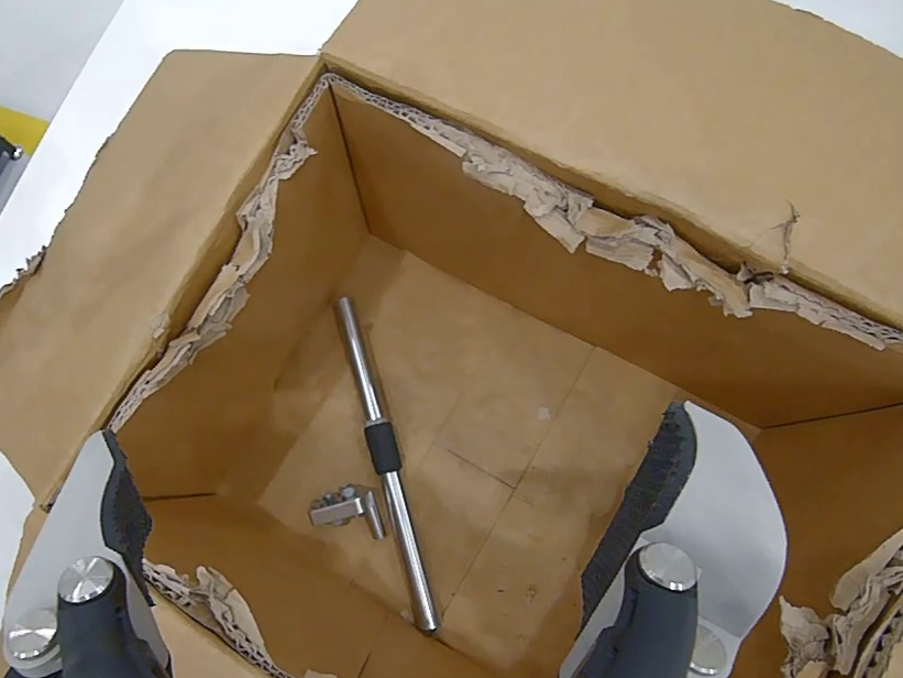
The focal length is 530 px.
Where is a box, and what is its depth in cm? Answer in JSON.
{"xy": [590, 184], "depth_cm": 21.4}
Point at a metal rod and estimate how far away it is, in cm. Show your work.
Location: (424, 608)
Opposite edges: (346, 297), (429, 631)
Size in pixels = √((429 - 346)² + (631 - 297)²) = 344 px
Real size ≈ 23.0 cm
Distance from the camera = focal length · real size / size in pixels = 530 · 23.0 / 344 = 35.4 cm
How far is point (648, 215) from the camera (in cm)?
21.2
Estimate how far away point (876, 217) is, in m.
0.193
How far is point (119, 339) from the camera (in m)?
0.234
